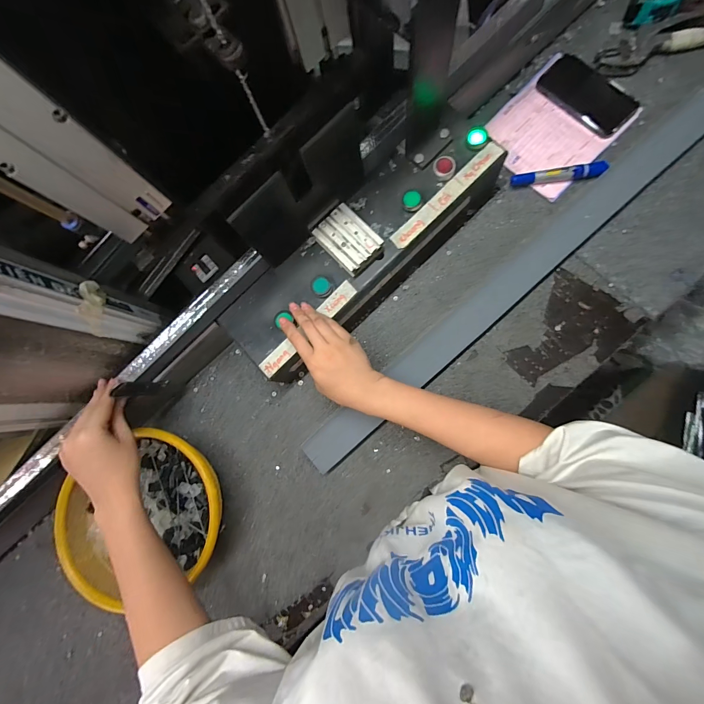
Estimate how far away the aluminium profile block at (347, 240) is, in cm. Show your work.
Opposite edges: (324, 217), (371, 262)
Physical size across the view ≈ 8.7 cm
Size in the image = √((371 - 324)² + (262 - 217)²) = 65 px
Focal length ≈ 330 px
Distance from the camera = focal length · physical size / size in the image = 330 · 8.7 / 65 = 44.2 cm
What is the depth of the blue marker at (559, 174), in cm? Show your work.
Opposite edges: (509, 184), (608, 167)
Physical size across the view ≈ 15.3 cm
Size in the image = √((608 - 509)² + (184 - 167)²) = 100 px
Distance from the camera = focal length · physical size / size in the image = 330 · 15.3 / 100 = 50.5 cm
